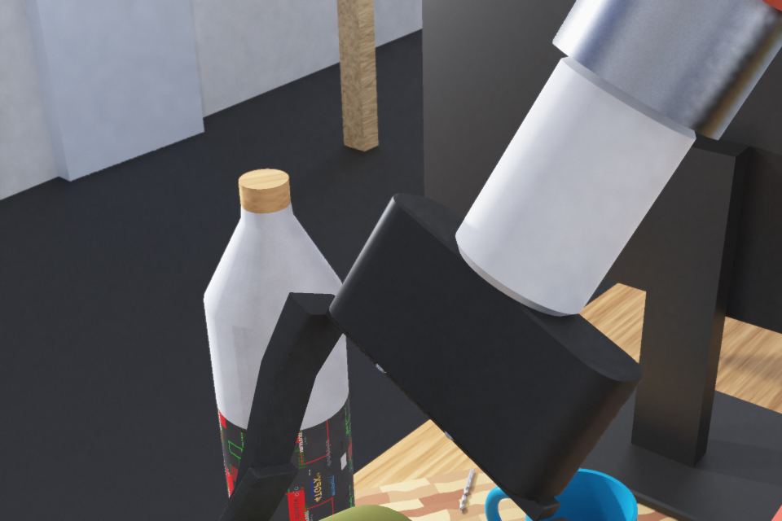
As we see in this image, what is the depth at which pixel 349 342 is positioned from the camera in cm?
268.8

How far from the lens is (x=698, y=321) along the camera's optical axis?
79.5cm

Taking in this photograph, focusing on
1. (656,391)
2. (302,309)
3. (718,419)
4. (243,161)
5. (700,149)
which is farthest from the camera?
(243,161)

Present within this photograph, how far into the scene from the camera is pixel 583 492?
75.5cm

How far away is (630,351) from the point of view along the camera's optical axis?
1.02 meters

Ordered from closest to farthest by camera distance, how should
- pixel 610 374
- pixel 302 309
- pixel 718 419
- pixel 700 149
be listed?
1. pixel 610 374
2. pixel 302 309
3. pixel 700 149
4. pixel 718 419

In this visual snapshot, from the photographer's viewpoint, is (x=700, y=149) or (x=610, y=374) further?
(x=700, y=149)

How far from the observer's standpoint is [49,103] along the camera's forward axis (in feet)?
11.61

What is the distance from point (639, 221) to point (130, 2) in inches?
139.57

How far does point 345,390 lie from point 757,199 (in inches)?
12.77

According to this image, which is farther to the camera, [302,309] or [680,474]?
[680,474]

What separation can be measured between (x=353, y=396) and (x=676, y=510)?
170.1 cm

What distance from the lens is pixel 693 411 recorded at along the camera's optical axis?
0.83 metres

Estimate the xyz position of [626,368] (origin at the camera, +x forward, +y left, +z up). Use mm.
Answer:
(312, -70, -32)

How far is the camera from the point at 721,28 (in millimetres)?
279

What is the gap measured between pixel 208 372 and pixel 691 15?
2389 mm

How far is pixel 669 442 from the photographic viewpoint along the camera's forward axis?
33.69 inches

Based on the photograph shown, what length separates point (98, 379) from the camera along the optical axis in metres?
2.57

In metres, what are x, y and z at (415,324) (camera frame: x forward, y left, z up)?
(0.336, -0.008, -0.020)

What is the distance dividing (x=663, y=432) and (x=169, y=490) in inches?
60.76

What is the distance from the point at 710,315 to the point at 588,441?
0.50 metres

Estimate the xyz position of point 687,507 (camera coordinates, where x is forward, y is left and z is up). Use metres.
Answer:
(0.811, -0.227, -0.190)

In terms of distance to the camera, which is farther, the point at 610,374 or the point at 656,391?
the point at 656,391
